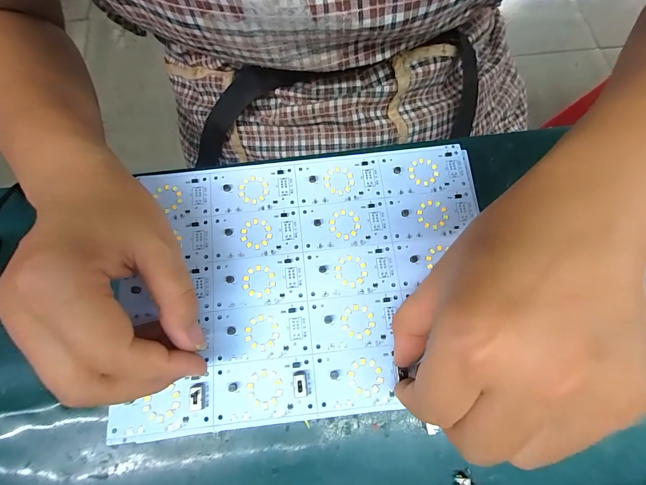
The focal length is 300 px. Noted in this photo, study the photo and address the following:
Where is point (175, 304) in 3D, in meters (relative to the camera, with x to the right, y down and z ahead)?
(-0.076, 0.032, 0.153)

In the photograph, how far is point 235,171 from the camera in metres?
0.212

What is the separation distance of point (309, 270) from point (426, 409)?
0.101 m

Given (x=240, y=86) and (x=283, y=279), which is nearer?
(x=283, y=279)

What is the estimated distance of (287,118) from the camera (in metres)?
0.244

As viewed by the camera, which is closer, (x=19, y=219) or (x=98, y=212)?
(x=98, y=212)

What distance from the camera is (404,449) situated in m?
0.188

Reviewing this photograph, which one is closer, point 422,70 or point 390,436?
point 390,436

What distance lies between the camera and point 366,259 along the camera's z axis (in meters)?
0.198

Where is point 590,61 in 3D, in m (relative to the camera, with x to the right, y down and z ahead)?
(1.024, -0.691, 1.147)

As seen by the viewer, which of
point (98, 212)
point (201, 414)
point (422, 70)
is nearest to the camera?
point (98, 212)

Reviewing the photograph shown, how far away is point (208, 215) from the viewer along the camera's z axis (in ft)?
0.674

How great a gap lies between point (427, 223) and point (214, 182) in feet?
0.491

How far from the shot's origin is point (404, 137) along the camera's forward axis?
253mm

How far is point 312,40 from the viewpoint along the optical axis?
6.75 inches

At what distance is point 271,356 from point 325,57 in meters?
0.189

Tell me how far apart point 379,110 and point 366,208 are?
0.096 meters

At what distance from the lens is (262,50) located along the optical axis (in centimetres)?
17.7

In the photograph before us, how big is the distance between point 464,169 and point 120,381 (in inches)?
9.31

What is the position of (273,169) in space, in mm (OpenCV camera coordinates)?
(-35, -52, 213)

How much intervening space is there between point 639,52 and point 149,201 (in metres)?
0.271

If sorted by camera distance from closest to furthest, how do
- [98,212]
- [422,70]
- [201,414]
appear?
1. [98,212]
2. [201,414]
3. [422,70]

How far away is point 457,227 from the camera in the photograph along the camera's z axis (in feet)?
0.659
